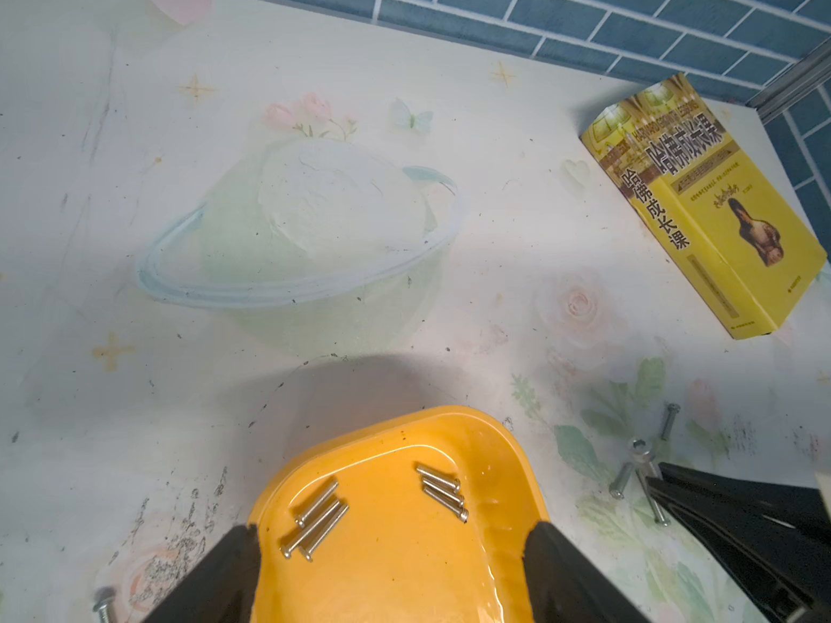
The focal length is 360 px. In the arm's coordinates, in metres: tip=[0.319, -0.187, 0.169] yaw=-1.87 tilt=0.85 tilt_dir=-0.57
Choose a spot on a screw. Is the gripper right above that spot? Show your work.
Screw: pixel (307, 550)
Spot straight below the gripper: (321, 489)
Error right in the image ≈ -0.007 m
Error up in the image ≈ -0.032 m
Image right, in the arm's axes = (cos(yaw), sin(yaw)) = (cos(-1.87), sin(-1.87)) = (-0.295, -0.956)
Image up, in the arm's axes = (-sin(yaw), cos(yaw)) = (0.956, -0.295)
Move = error right × image right + error up × image up = -0.007 × (-0.295, -0.956) + (-0.032) × (0.956, -0.295) = (-0.029, 0.016) m
New position = tip + move = (0.319, -0.187) + (-0.029, 0.016) = (0.290, -0.171) m
Distance to move = √((-0.029)² + 0.016²) = 0.033 m
Lined up (within 0.02 m)? 0.033 ≥ 0.02, so no
